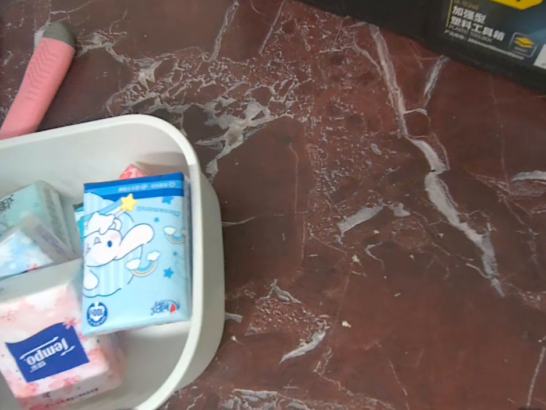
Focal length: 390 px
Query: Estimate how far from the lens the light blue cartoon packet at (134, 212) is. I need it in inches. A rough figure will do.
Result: 8 inches
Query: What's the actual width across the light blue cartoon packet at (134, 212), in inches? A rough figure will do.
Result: 2 inches
